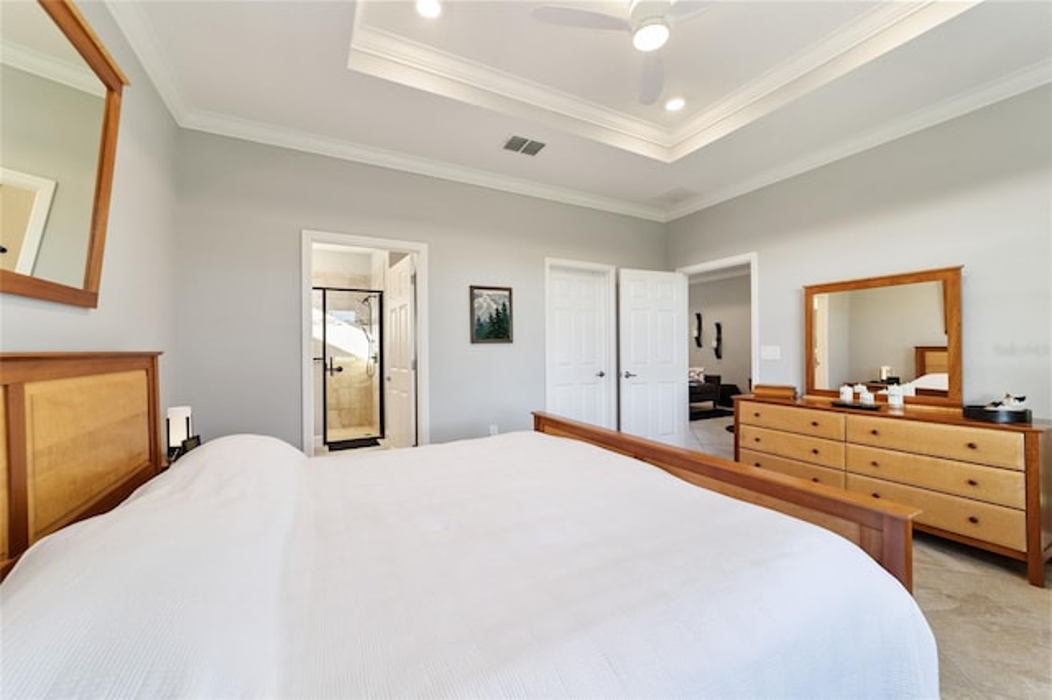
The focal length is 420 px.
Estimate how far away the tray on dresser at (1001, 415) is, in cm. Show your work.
Edge pixels: (963, 412), (1032, 417)
Real span ≈ 37.9 cm
Apparent span = √((1032 − 963)² + (417 − 412)²) = 69 px
Distance = focal length × real span / apparent span = 420 × 37.9 / 69 = 230.7 cm
